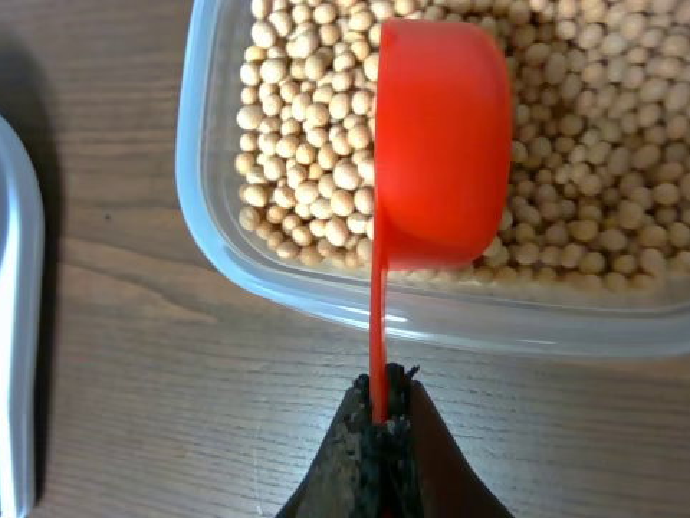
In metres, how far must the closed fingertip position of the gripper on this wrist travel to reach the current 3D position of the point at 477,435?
0.102

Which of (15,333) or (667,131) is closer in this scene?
(667,131)

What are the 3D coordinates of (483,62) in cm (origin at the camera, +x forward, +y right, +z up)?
(10.3, 3.1, 4.4)

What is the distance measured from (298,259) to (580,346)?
7.9 centimetres

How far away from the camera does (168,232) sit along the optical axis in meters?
0.232

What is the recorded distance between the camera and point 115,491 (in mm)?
241

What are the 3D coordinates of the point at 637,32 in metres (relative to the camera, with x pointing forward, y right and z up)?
(0.119, 0.079, 0.061)

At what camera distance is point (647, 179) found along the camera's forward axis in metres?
0.124

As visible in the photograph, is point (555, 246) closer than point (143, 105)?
Yes

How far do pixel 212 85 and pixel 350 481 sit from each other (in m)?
0.118

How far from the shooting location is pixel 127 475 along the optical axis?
0.238 meters

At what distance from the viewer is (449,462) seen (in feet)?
0.209

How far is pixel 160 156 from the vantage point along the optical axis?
0.768 ft

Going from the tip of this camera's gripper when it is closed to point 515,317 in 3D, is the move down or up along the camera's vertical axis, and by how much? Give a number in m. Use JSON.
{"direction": "up", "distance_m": 0.020}

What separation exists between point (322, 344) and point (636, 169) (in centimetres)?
13.4

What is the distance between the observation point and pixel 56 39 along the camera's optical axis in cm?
26.0

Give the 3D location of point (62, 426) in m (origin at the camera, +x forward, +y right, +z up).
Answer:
(0.253, -0.148, -0.088)

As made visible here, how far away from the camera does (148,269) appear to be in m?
0.235

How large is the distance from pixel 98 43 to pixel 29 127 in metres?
0.062

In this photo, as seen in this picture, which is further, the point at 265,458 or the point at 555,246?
the point at 265,458

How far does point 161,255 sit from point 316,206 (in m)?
0.122

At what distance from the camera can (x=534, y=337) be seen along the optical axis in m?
0.108

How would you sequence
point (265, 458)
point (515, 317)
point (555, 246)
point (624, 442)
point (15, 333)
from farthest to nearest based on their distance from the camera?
point (15, 333) > point (265, 458) > point (624, 442) > point (555, 246) > point (515, 317)

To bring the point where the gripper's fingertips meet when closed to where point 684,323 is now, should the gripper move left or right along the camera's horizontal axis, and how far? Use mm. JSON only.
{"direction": "right", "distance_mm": 68}

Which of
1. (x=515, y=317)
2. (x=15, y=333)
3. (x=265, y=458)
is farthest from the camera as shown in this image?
(x=15, y=333)

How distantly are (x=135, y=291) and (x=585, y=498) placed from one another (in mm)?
217

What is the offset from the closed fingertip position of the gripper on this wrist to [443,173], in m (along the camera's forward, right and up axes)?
(0.005, 0.016, 0.053)
